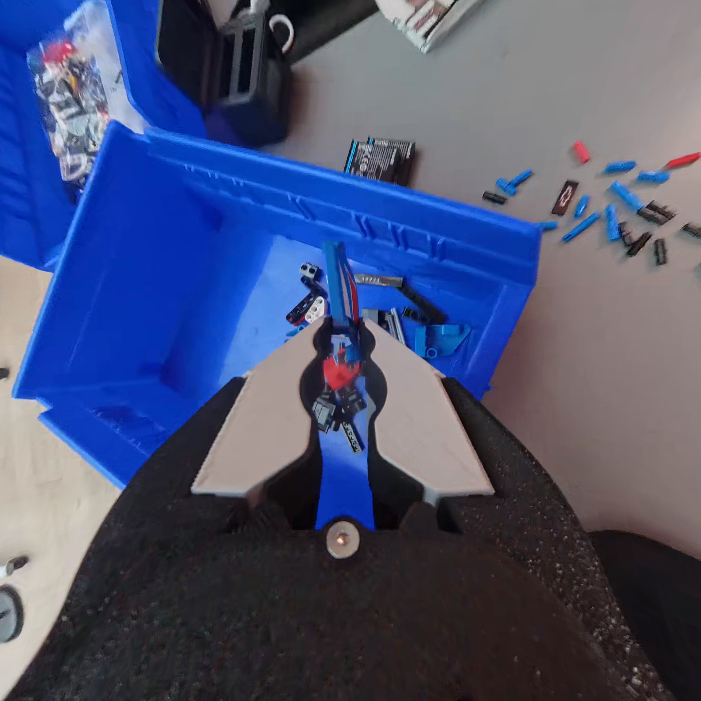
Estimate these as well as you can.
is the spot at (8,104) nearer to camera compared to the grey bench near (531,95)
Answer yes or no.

no

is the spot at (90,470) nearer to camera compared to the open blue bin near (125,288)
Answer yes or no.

no

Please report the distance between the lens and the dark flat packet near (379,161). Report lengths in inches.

I'd say 9.0 inches.

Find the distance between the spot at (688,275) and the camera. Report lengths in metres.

The depth is 0.184 metres.

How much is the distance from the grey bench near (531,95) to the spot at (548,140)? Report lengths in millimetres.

About 39 millimetres apart.

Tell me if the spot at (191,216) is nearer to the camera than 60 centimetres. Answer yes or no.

yes

